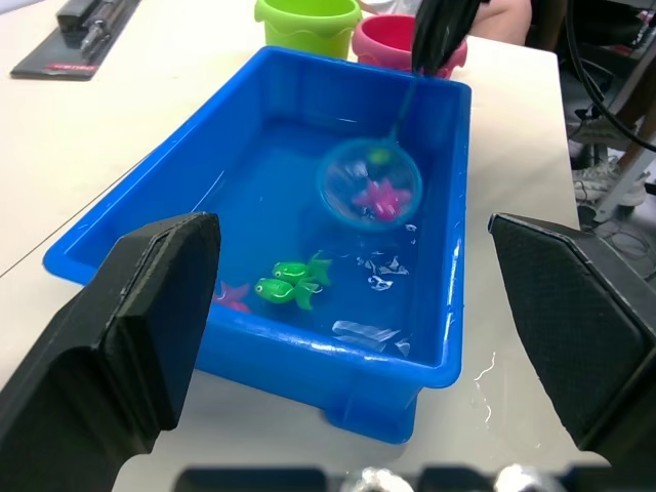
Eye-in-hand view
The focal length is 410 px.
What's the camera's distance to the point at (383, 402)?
I'd estimate 18.6 centimeters.
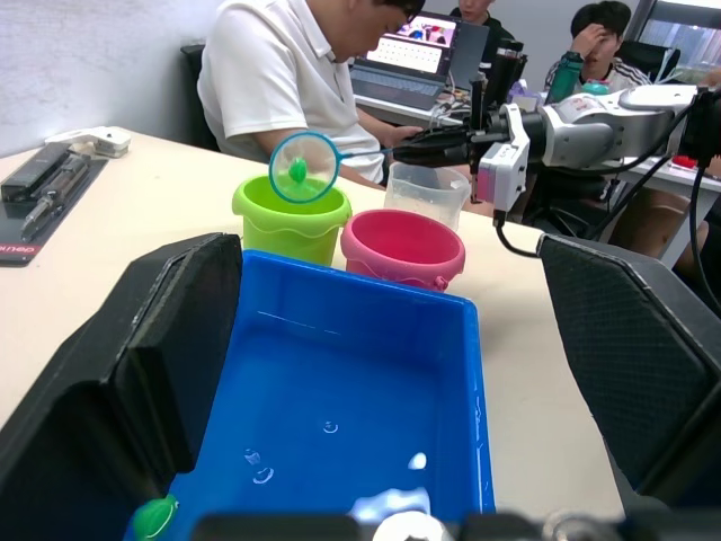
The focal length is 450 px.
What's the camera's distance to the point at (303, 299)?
I'd estimate 34.7 centimeters.
